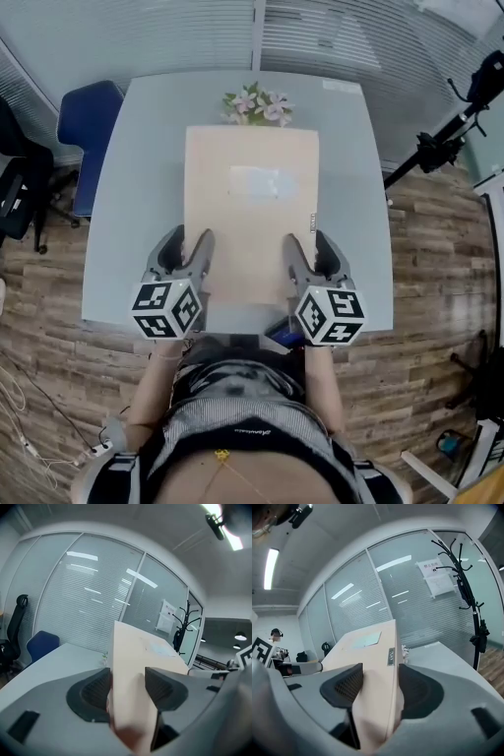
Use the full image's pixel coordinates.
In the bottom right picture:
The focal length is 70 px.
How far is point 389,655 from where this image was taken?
0.395ft

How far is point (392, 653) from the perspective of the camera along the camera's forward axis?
0.122 m

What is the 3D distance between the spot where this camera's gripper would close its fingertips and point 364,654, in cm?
3.7

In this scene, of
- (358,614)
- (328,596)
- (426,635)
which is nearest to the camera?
(426,635)

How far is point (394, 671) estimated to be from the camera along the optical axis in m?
0.100

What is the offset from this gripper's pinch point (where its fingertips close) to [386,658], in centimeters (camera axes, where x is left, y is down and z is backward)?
(-1.9, -0.2, -1.0)

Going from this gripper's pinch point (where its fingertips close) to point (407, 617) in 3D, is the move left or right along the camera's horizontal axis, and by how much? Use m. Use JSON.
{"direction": "right", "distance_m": 0.340}

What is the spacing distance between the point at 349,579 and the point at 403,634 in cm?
113.9

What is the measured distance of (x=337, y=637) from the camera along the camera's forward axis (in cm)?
122.6

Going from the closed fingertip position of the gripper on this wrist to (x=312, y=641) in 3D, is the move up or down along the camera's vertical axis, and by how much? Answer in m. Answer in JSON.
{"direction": "down", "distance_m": 0.277}

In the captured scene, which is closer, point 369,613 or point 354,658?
point 354,658

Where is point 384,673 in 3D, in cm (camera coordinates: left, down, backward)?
(-1.0, 6.5, -10.2)

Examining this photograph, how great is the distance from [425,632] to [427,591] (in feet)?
1.517

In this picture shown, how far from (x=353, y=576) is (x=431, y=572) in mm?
1069

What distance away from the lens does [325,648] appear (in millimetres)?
1205

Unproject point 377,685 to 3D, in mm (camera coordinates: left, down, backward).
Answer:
(1, 79, -93)

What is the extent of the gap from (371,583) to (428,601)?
74.1 centimetres

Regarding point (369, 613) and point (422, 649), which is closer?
point (422, 649)

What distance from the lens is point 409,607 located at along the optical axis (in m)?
0.772

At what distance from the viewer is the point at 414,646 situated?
806mm

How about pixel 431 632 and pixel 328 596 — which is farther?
pixel 328 596

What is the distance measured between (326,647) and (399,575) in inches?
64.54

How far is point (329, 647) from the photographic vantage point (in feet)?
4.250

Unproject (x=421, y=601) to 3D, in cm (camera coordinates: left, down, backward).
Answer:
(-47.7, -30.9, -71.1)

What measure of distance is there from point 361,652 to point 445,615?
93.1 centimetres

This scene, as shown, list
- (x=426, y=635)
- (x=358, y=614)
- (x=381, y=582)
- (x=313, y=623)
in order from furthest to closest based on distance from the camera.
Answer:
(x=313, y=623), (x=358, y=614), (x=381, y=582), (x=426, y=635)

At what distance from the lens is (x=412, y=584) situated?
712mm
